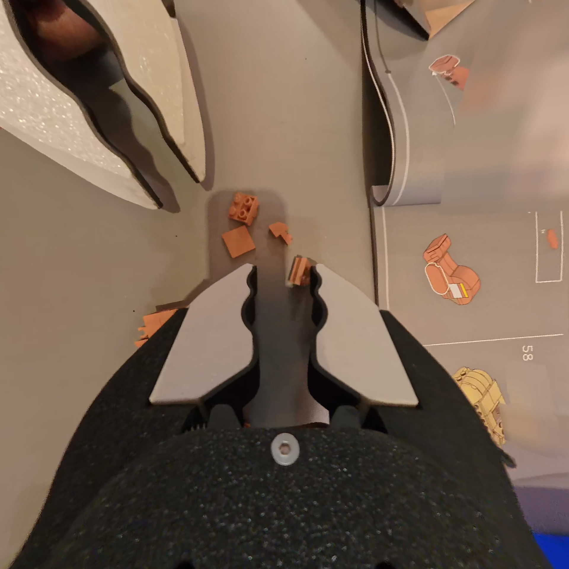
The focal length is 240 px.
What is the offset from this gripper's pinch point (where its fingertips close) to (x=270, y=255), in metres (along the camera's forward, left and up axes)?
(0.007, 0.009, 0.009)

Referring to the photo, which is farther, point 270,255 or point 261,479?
point 270,255

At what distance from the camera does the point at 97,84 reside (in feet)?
0.474

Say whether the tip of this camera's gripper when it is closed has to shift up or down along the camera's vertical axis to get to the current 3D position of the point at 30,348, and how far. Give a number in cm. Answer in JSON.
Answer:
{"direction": "down", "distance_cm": 4.9}

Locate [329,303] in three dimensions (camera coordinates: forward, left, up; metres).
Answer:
(0.097, -0.018, -0.008)

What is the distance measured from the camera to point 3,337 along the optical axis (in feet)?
0.473

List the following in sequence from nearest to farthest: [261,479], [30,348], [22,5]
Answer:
[261,479], [22,5], [30,348]

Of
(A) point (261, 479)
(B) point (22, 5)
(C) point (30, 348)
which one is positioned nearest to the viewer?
(A) point (261, 479)

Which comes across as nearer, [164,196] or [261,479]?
[261,479]

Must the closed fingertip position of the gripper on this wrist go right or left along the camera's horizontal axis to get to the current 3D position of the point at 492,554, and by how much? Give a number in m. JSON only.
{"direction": "right", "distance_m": 0.033}

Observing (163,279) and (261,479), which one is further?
(163,279)

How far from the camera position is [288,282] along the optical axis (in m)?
0.152

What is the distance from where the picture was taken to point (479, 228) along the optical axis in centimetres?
15.2

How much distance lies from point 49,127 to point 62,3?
6.8cm

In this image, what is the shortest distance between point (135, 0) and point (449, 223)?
0.587ft

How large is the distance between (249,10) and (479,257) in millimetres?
212

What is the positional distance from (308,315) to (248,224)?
0.222ft

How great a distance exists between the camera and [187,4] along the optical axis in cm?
14.6

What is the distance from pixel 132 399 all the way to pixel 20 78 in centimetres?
10.6

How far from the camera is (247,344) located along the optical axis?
0.078 m

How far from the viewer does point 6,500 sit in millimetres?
145

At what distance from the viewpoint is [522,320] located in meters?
0.156

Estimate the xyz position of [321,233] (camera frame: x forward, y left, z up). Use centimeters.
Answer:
(15.3, -2.4, 3.2)

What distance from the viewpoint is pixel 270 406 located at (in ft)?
0.501

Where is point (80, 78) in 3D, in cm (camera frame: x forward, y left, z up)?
(14.4, 12.3, 12.5)

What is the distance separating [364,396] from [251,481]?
1.35 inches

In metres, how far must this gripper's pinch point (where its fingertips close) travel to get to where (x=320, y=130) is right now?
0.091
